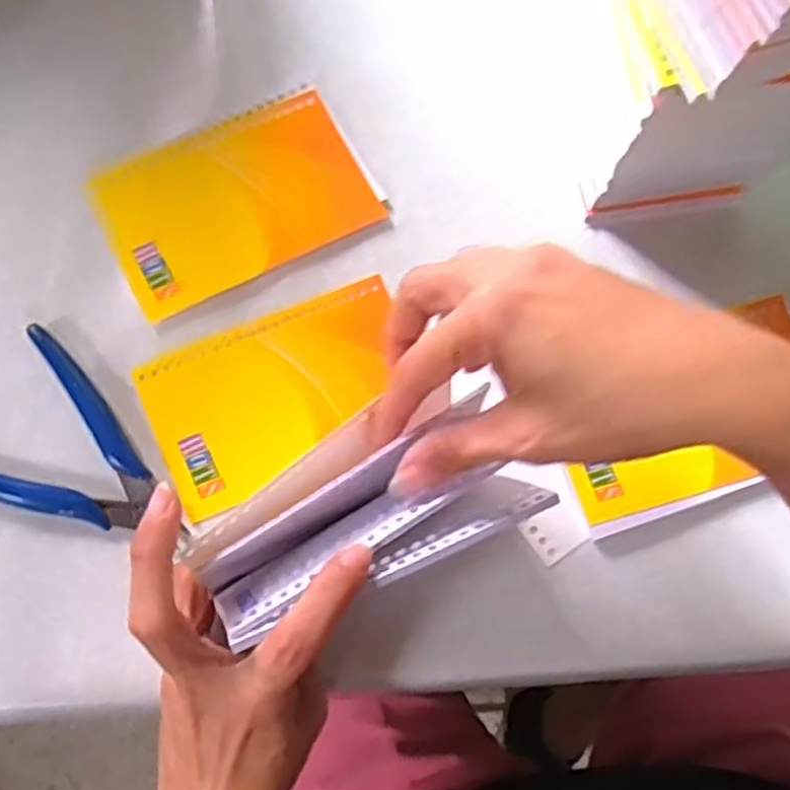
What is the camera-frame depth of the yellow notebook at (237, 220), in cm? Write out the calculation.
Edges: (115, 256), (351, 147)
True span across the view ~ 12.8 cm
Span in pixels = sqrt((351 - 115)**2 + (256 - 147)**2) = 260 px
Focal length ~ 790 px
Distance = focal length * true span / span in pixels = 790 * 12.8 / 260 = 38.9 cm
